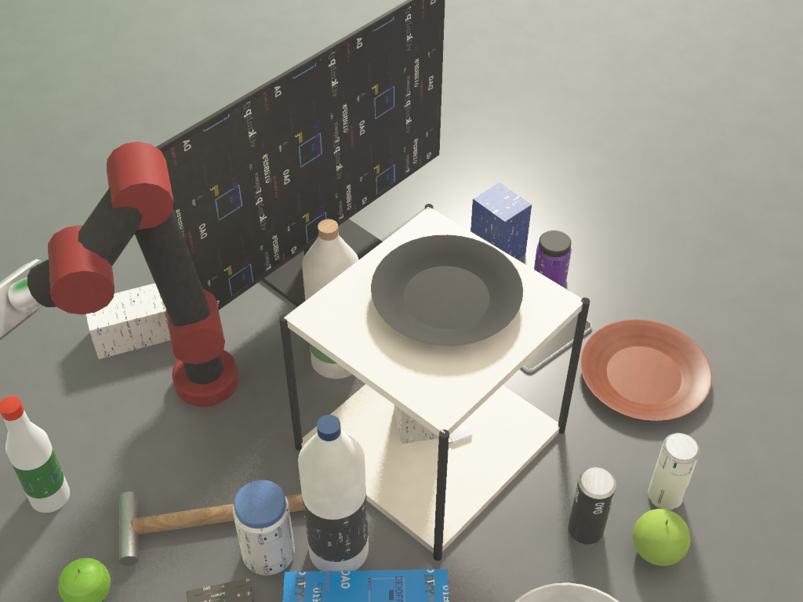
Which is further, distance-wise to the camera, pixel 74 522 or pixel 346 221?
pixel 346 221

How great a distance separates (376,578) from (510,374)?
36.2 cm

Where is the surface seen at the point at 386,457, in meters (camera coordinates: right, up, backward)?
(-0.024, -0.244, -1.673)

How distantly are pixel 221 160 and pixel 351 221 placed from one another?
47.9 centimetres

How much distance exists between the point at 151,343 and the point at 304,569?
51.5cm

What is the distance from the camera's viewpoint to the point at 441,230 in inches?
62.72

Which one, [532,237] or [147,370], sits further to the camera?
[532,237]

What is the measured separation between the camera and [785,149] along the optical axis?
2.21m

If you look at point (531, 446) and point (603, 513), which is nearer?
point (603, 513)

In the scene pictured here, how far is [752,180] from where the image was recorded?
7.021 ft

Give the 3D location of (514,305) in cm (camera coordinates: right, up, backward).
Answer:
(15.5, -0.6, -146.4)

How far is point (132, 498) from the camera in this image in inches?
63.44

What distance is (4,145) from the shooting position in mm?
2211

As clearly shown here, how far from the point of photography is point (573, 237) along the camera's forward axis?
2.03 m

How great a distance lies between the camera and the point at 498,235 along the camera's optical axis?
191.3cm

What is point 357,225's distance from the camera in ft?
6.68

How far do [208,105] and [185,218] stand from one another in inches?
29.98
